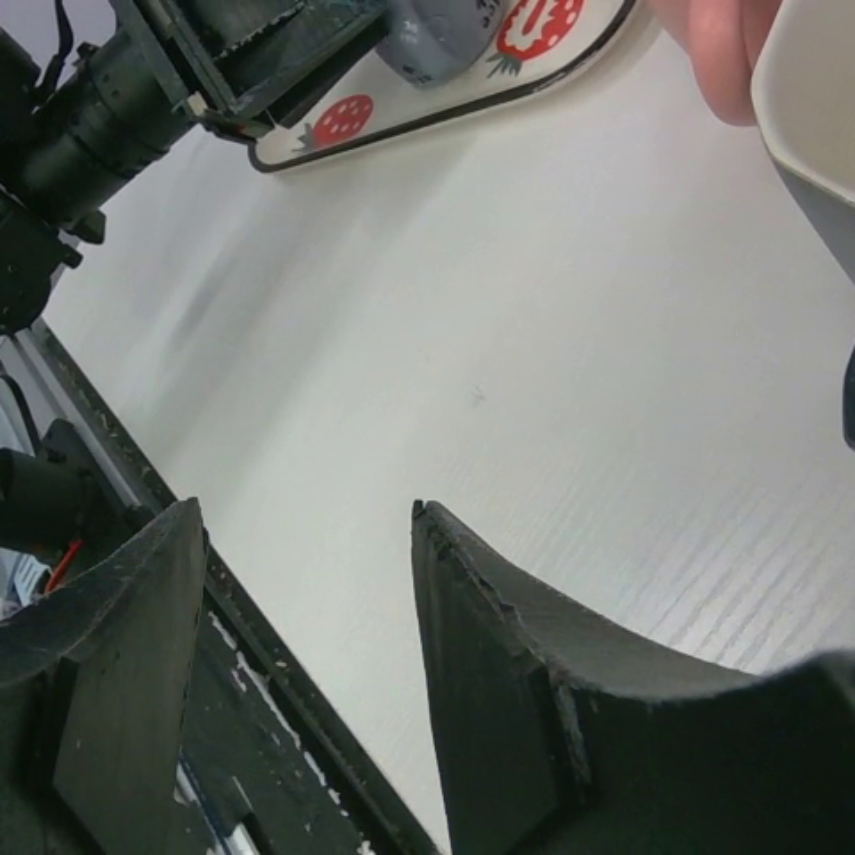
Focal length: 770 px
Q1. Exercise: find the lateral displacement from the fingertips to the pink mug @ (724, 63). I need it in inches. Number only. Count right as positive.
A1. +4.3

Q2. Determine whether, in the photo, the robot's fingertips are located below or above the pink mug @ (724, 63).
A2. below

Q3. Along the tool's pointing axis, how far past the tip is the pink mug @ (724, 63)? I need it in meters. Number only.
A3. 0.121

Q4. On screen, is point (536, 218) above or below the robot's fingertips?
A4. above

